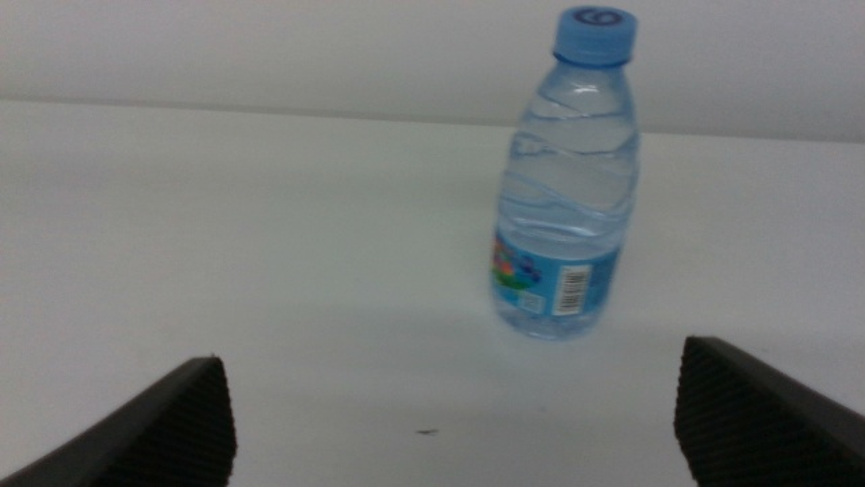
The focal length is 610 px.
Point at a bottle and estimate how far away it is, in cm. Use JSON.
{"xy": [533, 257], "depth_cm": 29.2}
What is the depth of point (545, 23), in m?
0.542
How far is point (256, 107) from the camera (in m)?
0.614
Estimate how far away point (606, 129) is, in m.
0.264
